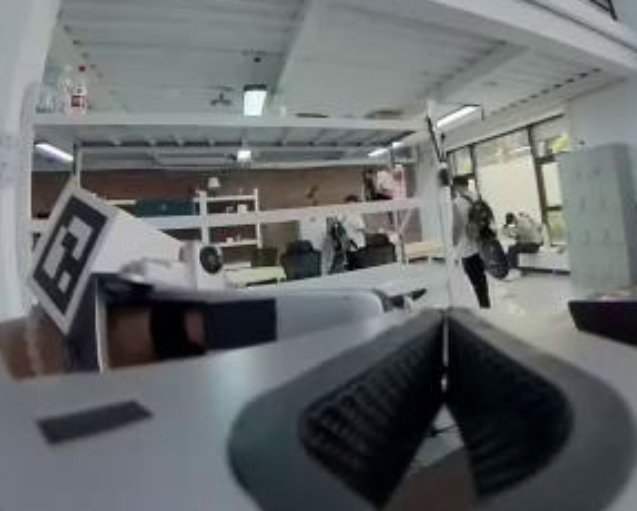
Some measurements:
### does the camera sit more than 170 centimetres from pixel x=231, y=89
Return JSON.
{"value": true}

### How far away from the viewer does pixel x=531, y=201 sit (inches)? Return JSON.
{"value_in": 176.7}

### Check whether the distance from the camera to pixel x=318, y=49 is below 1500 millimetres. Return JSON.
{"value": false}

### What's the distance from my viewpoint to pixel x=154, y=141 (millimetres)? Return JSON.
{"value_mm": 1811}

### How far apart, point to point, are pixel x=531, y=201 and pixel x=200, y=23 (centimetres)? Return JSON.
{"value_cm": 491.4}

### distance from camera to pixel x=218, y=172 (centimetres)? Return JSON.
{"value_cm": 598.2}

